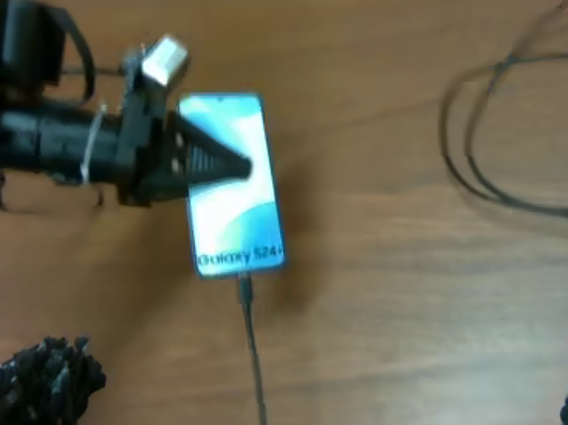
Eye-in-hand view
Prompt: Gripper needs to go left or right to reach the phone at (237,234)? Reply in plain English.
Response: To bring the tool in line with the phone at (237,234), nudge it left.

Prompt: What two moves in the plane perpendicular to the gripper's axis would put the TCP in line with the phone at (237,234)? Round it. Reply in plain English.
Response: The in-plane displacement from the gripper axis to the phone at (237,234) amounts to 8 centimetres to the left and 14 centimetres down.

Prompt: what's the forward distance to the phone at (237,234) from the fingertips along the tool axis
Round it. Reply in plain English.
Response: To be level with the phone at (237,234), the gripper must still advance 29 centimetres.

